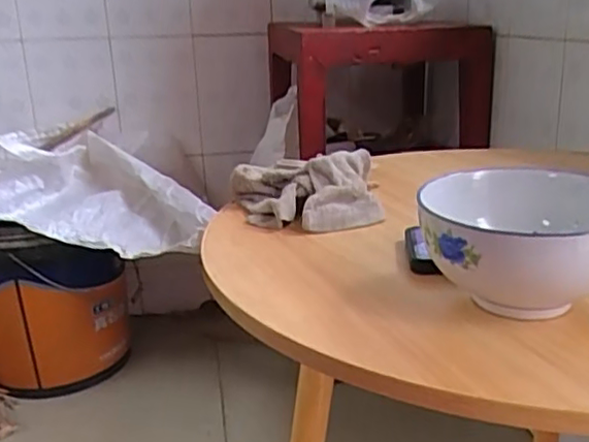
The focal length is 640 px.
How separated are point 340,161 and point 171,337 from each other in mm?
1273

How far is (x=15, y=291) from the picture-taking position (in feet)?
4.59

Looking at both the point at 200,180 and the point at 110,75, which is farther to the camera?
the point at 200,180

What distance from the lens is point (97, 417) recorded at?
4.761 feet

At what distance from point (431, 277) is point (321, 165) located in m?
0.19

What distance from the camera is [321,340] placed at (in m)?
0.38

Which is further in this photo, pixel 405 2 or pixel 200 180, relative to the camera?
pixel 200 180

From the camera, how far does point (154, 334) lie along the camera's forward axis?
182.5 centimetres

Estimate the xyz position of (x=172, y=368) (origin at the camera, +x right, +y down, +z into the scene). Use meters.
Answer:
(-0.309, 0.374, 1.647)

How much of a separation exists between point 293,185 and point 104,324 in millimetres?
1066

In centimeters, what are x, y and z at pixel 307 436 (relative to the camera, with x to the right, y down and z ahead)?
(1.4, 21.9, 65.2)

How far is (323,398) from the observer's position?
0.62 m

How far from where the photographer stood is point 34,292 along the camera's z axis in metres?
1.40

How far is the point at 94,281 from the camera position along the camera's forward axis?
4.922 feet

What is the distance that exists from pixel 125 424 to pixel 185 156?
29.32 inches

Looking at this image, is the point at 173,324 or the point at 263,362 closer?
the point at 263,362

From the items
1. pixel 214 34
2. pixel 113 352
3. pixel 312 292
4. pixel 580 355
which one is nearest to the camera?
pixel 580 355

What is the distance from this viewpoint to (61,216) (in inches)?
55.89

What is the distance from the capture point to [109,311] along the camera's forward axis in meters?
1.53

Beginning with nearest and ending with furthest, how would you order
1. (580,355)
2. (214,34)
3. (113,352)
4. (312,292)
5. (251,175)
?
(580,355) → (312,292) → (251,175) → (113,352) → (214,34)

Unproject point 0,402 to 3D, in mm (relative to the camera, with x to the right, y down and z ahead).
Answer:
(-663, 409, 1485)

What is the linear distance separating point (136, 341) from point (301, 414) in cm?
124.7

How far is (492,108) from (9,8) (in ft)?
3.99
